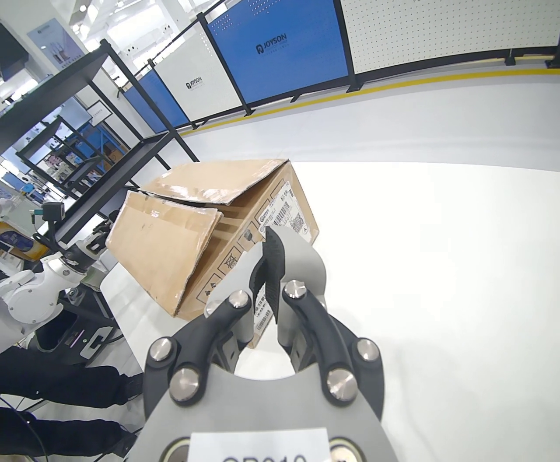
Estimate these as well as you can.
Which object, the surface at 372,386 or the surface at 293,61, has more distance to the camera?
The surface at 293,61 is farther.

Next, the distance between the surface at 250,351 and the surface at 214,142. Roughly is fine.
Around 2.95 m.

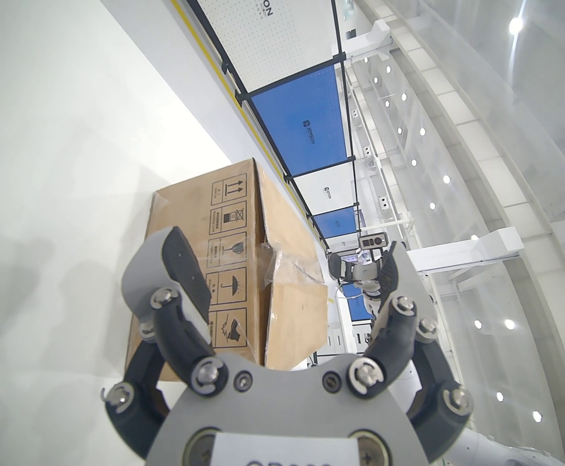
Which object, the surface at 265,445 or the surface at 171,283, has more distance to the camera?
The surface at 171,283 is farther.

Next, the distance between the surface at 266,138 and the surface at 164,279. Roughly is fine.
Around 3.10 m.

